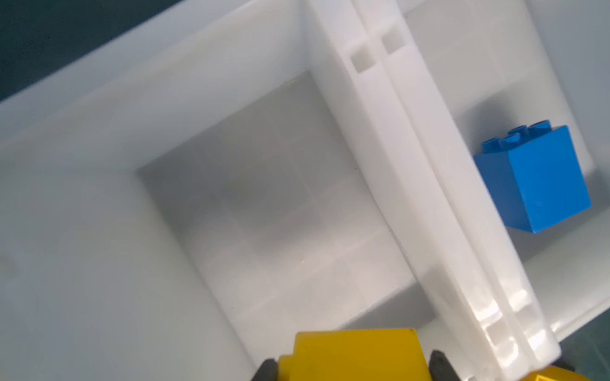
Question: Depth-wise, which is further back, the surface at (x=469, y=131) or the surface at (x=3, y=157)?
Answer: Farther: the surface at (x=469, y=131)

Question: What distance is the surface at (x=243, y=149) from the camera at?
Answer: Roughly 169 millimeters from the viewpoint.

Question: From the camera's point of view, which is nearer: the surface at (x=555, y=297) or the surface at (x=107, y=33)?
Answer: The surface at (x=555, y=297).

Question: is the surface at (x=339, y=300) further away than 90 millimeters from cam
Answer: Yes

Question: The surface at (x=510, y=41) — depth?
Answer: Close to 153 millimeters.

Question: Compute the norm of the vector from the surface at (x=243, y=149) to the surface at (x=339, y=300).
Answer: Roughly 92 millimeters.

